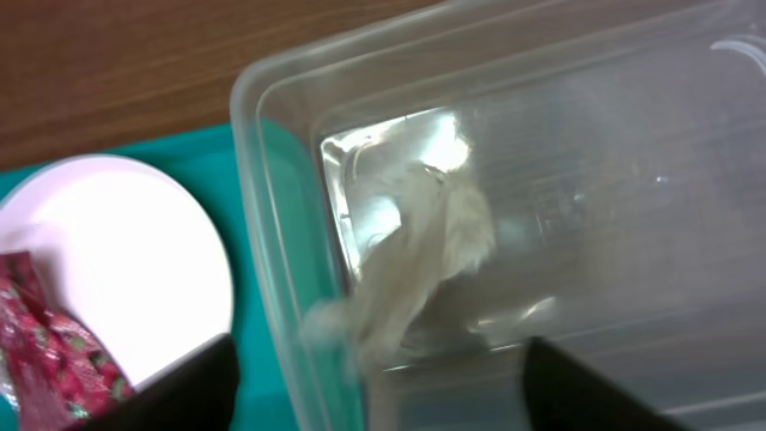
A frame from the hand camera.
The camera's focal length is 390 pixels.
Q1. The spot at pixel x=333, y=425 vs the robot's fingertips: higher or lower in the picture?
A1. Lower.

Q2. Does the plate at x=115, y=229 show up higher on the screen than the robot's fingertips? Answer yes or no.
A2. Yes.

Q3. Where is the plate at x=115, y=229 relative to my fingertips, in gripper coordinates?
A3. Left: 18.6 cm, down: 5.1 cm, forward: 16.8 cm.

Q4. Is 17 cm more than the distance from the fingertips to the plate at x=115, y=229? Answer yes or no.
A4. No.

